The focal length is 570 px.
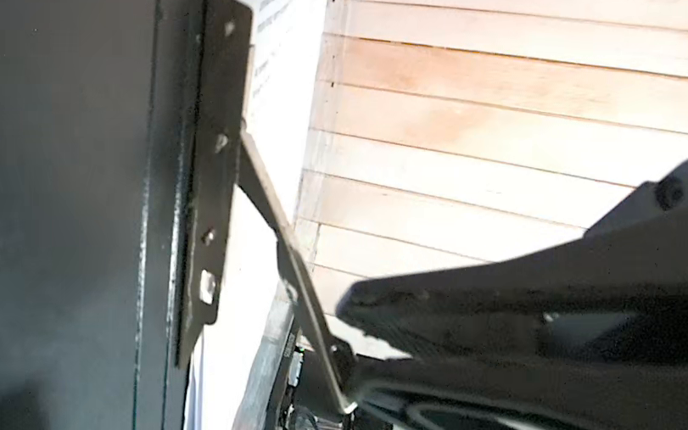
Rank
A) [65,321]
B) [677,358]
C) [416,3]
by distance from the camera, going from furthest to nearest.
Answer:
[416,3] > [677,358] > [65,321]

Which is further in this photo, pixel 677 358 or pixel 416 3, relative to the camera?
pixel 416 3

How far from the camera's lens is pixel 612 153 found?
36.26 inches

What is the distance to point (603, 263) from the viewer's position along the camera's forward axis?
15.2cm

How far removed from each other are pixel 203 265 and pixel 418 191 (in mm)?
820

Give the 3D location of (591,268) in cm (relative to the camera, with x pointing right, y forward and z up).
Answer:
(4.9, 15.1, -1.0)

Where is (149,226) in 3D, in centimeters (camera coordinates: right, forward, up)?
(-3.9, 11.3, -0.3)

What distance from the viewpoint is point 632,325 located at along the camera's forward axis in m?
0.164

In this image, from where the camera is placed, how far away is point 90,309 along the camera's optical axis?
3.62 inches

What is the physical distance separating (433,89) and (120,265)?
0.832 m

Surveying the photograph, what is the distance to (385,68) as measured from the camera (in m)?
0.887

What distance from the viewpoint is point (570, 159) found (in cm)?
92.6

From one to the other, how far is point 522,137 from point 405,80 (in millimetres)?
171

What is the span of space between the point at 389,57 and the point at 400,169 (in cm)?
16.0

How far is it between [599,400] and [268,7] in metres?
0.121

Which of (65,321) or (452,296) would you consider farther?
(452,296)

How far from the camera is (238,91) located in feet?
0.427

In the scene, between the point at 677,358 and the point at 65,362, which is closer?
the point at 65,362

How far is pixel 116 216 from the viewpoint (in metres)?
0.095

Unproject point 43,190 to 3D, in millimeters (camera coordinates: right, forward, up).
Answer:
(-39, 68, 2)

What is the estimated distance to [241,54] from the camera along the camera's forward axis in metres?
0.127

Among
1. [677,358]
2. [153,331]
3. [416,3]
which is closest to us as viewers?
[153,331]

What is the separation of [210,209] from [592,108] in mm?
847
